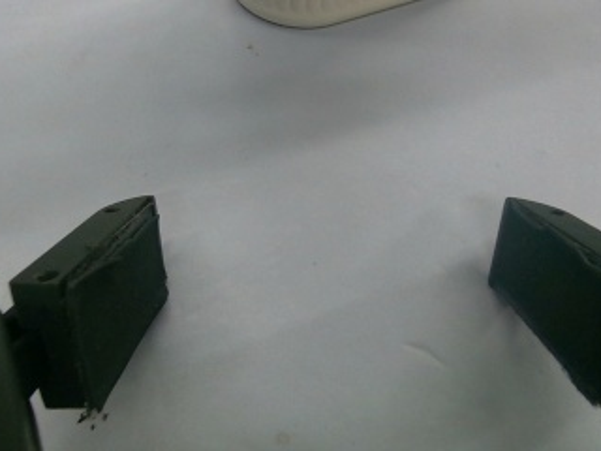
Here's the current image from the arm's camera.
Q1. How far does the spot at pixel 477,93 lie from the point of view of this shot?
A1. Maybe 12.8 cm.

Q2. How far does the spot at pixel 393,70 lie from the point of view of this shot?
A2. Maybe 13.2 cm.

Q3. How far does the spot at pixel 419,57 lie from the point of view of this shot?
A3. Maybe 13.4 cm.

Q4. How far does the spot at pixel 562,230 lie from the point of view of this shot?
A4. Maybe 7.2 cm.

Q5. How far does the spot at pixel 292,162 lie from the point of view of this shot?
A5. Maybe 11.8 cm.

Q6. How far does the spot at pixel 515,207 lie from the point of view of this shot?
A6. Maybe 8.3 cm.

